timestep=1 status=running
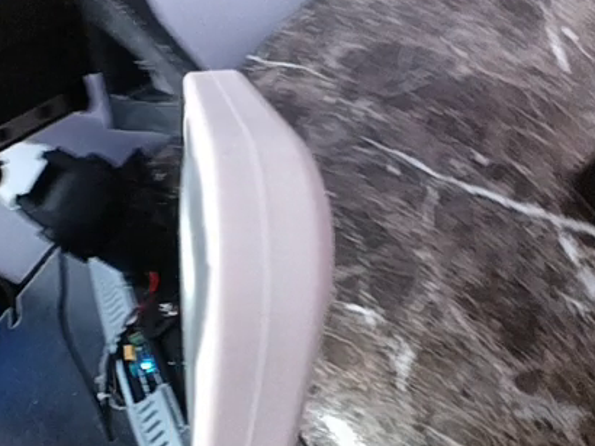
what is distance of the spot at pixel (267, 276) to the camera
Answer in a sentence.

The depth is 4.6 cm.

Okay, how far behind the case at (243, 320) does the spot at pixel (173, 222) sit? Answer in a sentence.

Depth difference is 45.2 cm.

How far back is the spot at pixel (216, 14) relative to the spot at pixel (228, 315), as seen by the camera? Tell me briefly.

by 55.0 cm

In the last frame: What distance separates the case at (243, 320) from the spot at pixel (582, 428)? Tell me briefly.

25.0 cm or so.

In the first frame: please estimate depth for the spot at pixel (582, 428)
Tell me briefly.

Roughly 21.5 cm.

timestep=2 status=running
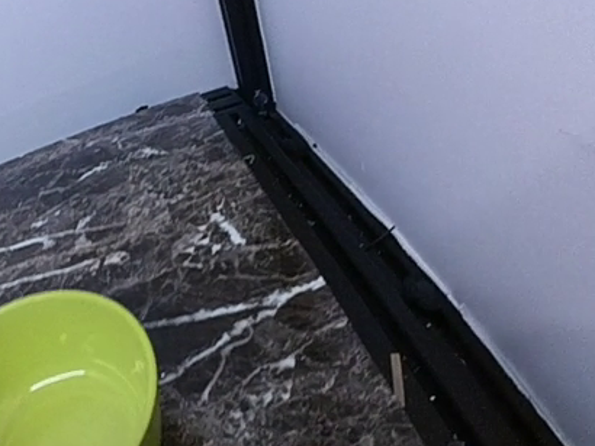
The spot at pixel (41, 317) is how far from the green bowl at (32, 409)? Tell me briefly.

Looks like 4.5 cm.

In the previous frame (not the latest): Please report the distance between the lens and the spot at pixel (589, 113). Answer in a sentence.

Its depth is about 30.2 cm.

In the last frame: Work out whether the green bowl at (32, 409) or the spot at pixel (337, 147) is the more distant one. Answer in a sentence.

The farther one is the spot at pixel (337, 147).

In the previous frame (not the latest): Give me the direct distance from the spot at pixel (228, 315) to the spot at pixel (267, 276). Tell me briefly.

Somewhere around 0.5 cm.

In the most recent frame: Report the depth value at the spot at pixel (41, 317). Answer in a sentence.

The camera is 19.3 cm from the spot at pixel (41, 317).

